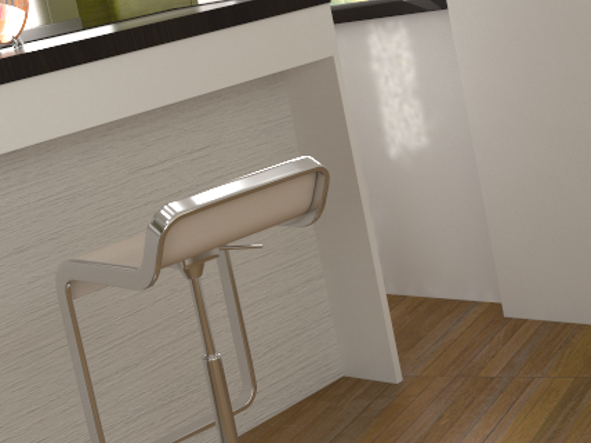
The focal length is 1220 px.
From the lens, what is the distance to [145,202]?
3104mm

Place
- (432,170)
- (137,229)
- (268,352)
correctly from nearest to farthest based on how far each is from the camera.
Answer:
(137,229)
(268,352)
(432,170)

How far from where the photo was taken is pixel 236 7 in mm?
3024

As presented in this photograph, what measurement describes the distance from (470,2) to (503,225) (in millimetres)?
690

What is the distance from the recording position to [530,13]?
344cm

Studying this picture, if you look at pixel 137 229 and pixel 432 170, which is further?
pixel 432 170

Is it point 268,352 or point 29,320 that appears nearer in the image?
point 29,320

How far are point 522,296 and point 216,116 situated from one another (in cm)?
116

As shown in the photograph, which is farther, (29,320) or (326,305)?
(326,305)

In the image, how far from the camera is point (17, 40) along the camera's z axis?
313cm

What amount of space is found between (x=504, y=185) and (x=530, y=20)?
1.72ft

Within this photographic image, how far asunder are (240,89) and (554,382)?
1.14 meters

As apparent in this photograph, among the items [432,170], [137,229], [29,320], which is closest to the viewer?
[29,320]

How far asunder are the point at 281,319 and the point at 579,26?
1158 mm

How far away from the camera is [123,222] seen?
3.06m

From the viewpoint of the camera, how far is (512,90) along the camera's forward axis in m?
3.57

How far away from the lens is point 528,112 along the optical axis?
11.7 feet

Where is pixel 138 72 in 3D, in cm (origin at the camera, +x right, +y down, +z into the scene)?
(-36, -35, 282)

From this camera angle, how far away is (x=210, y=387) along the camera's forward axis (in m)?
2.46

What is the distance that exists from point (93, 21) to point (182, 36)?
211cm

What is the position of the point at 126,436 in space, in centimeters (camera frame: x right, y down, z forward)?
(-42, 53, 308)

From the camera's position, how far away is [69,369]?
2.96 metres

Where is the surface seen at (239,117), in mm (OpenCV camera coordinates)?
(-152, -282, 3321)
